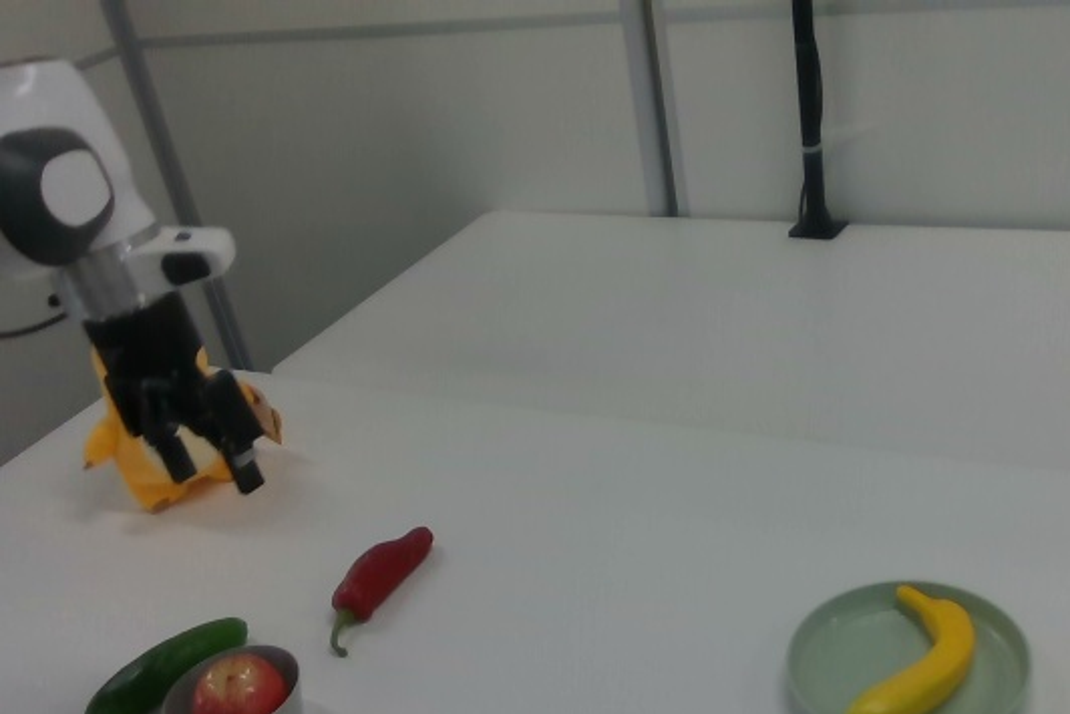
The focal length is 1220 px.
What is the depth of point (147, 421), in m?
0.989
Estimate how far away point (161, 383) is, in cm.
95.5
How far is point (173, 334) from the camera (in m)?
0.931
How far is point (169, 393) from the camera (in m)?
0.956
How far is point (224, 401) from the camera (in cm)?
93.5
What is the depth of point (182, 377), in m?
0.940
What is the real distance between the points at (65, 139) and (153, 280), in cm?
11.8
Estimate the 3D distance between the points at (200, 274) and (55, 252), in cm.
12.2
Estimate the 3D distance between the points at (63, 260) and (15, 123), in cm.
9.2
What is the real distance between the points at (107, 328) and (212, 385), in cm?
8.7
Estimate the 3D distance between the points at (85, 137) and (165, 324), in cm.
14.4
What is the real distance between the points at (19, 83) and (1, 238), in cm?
12.3
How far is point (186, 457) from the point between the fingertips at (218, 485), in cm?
4.8
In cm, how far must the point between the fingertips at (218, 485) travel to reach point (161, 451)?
5.6
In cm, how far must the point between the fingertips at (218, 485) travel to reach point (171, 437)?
6.0
